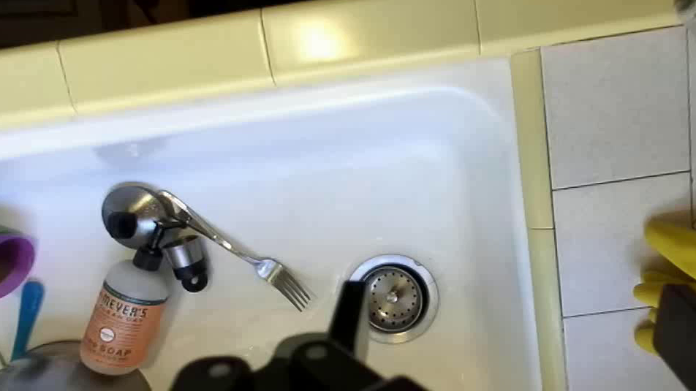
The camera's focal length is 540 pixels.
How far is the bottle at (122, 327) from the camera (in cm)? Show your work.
Real span ≈ 15.3 cm
Opposite edges: (106, 373), (152, 246)
Span in pixels = √((152 − 106)² + (373 − 246)²) = 135 px
Distance from the camera = focal length × real span / span in pixels = 540 × 15.3 / 135 = 61.2 cm
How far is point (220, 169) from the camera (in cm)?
59.5
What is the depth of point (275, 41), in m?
0.397
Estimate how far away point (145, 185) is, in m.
0.599
